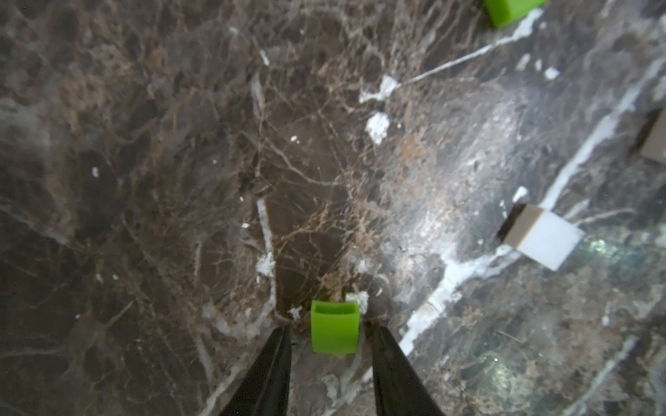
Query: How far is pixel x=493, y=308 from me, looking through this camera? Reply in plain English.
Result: Seen from the camera, pixel x=493, y=308 lies at a depth of 95 millimetres.
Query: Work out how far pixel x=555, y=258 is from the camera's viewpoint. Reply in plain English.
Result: The distance between the lens and pixel x=555, y=258 is 83 millimetres.
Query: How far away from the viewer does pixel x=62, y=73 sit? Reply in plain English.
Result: From where the picture was taken, pixel x=62, y=73 is about 80 millimetres away.
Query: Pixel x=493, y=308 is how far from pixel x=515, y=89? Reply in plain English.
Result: Pixel x=515, y=89 and pixel x=493, y=308 sit about 78 millimetres from each other.
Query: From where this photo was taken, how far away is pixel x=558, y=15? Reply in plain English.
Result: The image puts pixel x=558, y=15 at a depth of 76 millimetres.
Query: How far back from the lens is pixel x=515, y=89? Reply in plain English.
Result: The estimated depth of pixel x=515, y=89 from the camera is 80 millimetres.
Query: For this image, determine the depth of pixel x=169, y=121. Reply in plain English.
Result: From where the picture was taken, pixel x=169, y=121 is about 83 millimetres away.
